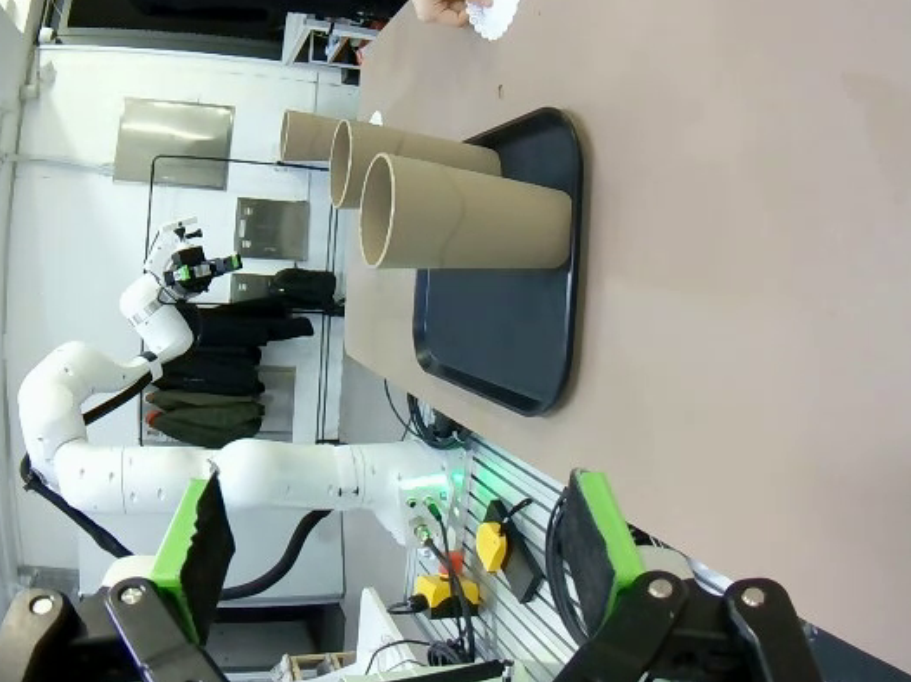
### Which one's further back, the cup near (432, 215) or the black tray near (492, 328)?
The black tray.

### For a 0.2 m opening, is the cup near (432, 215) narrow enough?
Yep.

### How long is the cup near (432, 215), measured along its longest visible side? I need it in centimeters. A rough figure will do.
Approximately 17 cm.

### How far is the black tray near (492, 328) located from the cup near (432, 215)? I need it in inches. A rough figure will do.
Approximately 8 in.

